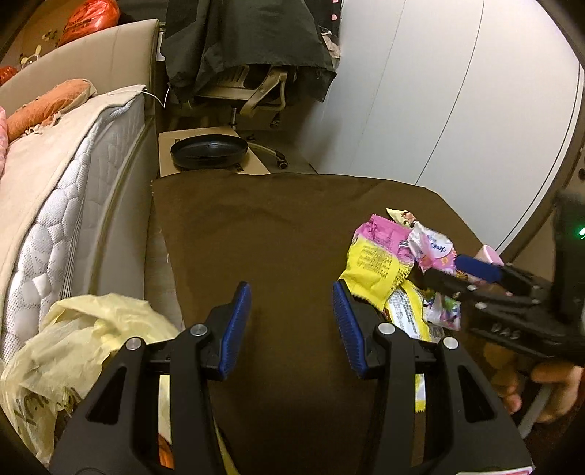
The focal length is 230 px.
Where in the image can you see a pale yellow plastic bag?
[84,340]

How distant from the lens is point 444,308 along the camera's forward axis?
0.149 m

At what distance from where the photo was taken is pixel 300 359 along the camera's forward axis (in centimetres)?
12.9

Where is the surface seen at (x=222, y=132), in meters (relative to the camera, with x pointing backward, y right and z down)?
(-0.792, -0.267, -0.398)

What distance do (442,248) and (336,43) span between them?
1.276 m

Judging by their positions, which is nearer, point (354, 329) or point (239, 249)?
point (354, 329)

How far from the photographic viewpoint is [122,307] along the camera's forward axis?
0.106 m

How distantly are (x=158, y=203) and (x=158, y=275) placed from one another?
0.565 metres

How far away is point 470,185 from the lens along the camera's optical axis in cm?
51.1

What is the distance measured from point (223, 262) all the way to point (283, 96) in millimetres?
909

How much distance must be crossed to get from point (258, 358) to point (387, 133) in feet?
3.058

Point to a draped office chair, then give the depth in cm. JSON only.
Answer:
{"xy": [256, 91], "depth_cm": 74.5}

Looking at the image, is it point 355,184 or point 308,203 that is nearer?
point 308,203

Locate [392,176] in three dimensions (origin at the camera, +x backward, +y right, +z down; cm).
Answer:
(-82.1, 41.3, -23.0)

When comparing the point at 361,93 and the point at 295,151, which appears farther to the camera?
the point at 295,151

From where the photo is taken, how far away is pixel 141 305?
0.119 meters

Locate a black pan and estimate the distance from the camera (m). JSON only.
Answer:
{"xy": [208, 150], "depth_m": 0.665}

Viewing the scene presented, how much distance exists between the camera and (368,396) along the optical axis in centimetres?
11.5

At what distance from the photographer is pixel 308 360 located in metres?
0.129

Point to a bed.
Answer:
(73,205)

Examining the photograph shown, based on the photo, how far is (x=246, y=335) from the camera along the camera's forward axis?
0.432 ft
